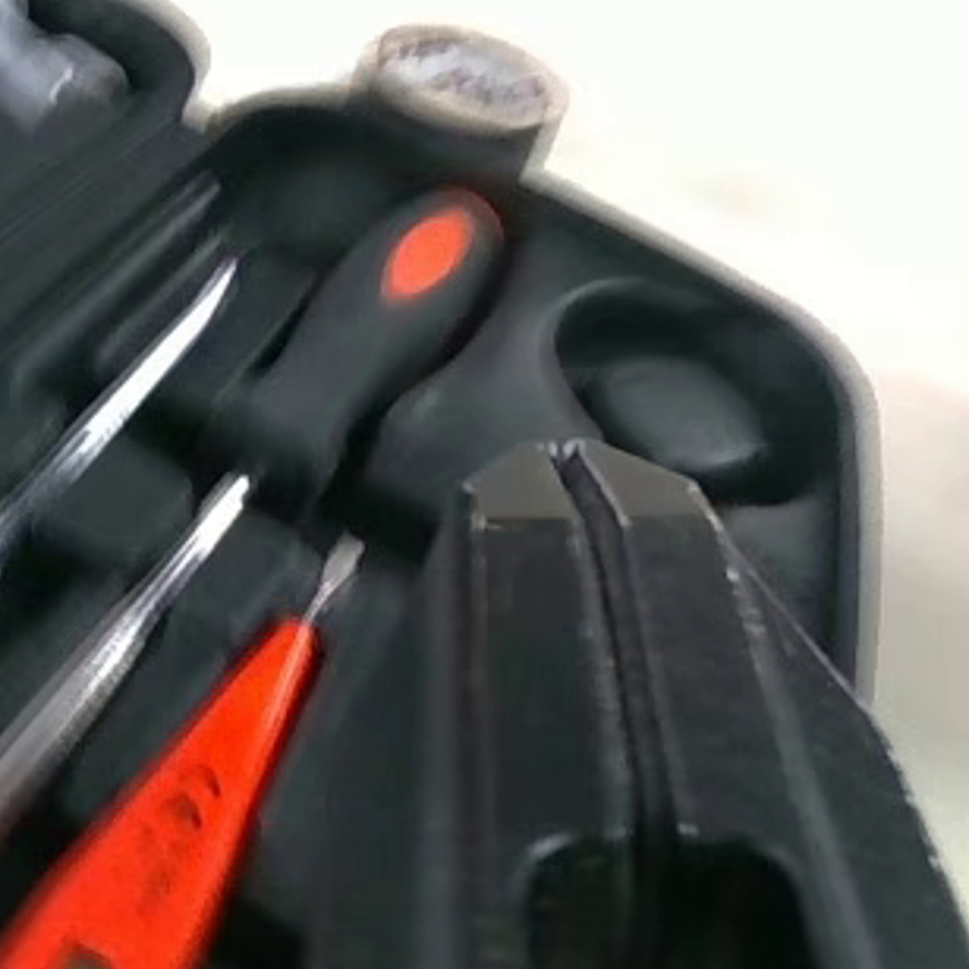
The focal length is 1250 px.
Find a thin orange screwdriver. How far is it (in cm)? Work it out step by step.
Position in the image: (102, 907)
Edge pixels: (80, 841), (209, 932)
Size in pixels = sqrt((209 - 80)^2 + (932 - 841)^2) = 158 px
Actual size ≈ 1.8 cm
Depth = focal length * actual size / size in pixels = 1250 * 1.8 / 158 = 14.2 cm
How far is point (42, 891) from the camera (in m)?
0.136
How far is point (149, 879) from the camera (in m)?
0.135
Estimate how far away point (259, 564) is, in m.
0.180
